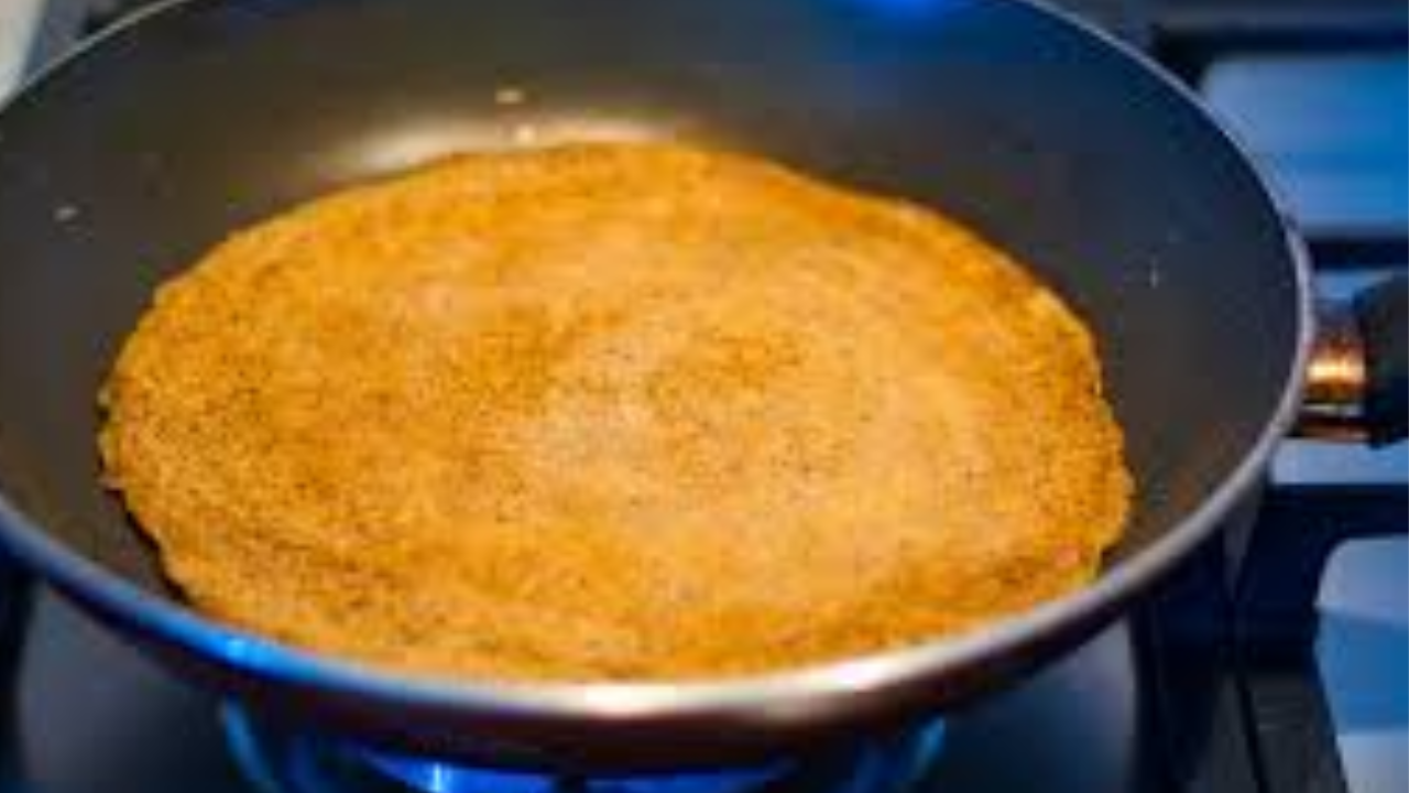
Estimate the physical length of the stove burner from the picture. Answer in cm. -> 12.7 centimeters
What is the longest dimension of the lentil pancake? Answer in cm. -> 19.7 centimeters
